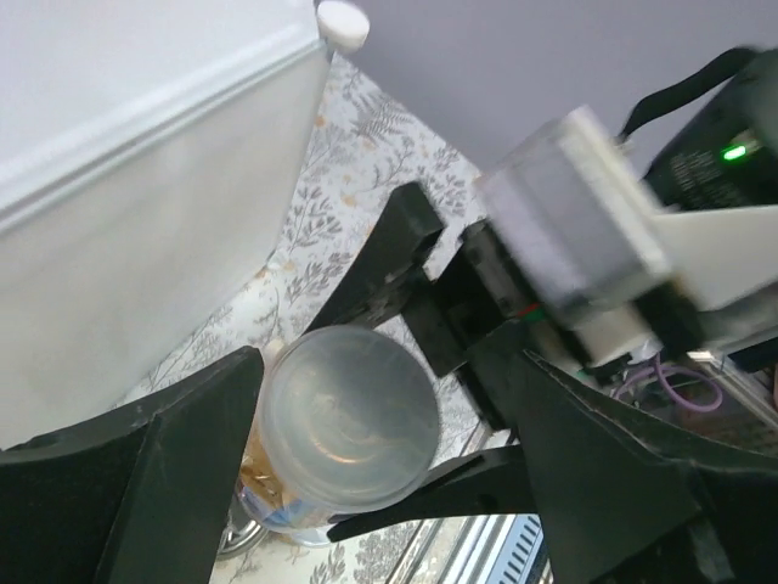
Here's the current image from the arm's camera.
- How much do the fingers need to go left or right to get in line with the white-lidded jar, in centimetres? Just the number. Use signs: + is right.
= -1.2
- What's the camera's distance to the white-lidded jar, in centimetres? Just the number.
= 16.0
